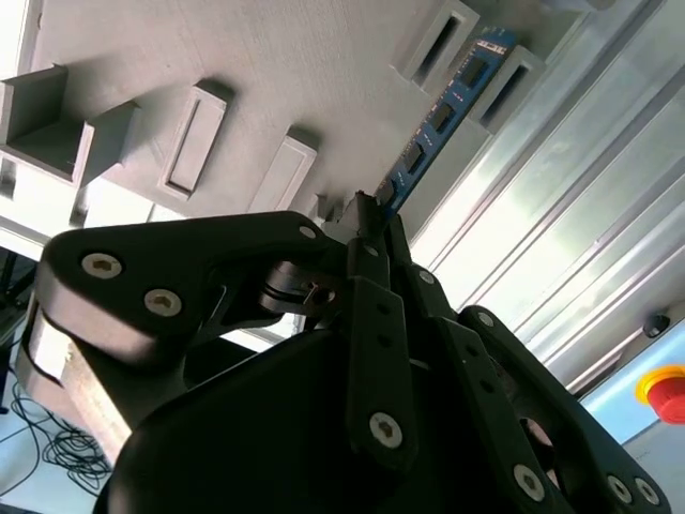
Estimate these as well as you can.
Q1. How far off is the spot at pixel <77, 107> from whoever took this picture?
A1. approx. 8 inches

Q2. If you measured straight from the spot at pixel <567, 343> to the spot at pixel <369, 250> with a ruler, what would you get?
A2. approx. 9 inches

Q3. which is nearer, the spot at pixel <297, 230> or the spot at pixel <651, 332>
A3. the spot at pixel <297, 230>

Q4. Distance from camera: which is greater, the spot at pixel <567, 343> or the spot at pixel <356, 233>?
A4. the spot at pixel <567, 343>

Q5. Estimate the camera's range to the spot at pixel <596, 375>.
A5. approx. 12 inches

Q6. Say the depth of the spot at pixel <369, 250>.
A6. approx. 5 inches

